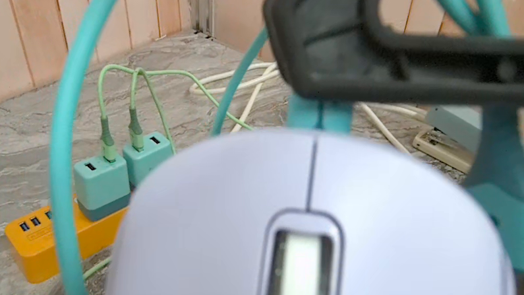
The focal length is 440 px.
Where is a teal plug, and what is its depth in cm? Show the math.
Position in the image: (149, 151)
Opposite edges: (128, 169), (164, 136)
Span in the image = √((164 - 128)² + (169 - 136)²) = 49 px
Real span ≈ 4.3 cm
Depth = focal length · real span / span in the image = 440 · 4.3 / 49 = 38.6 cm
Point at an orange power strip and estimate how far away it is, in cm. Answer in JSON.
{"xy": [31, 233], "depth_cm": 36.7}
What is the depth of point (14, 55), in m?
0.608
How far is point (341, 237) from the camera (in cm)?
6.1
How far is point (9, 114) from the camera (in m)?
0.547
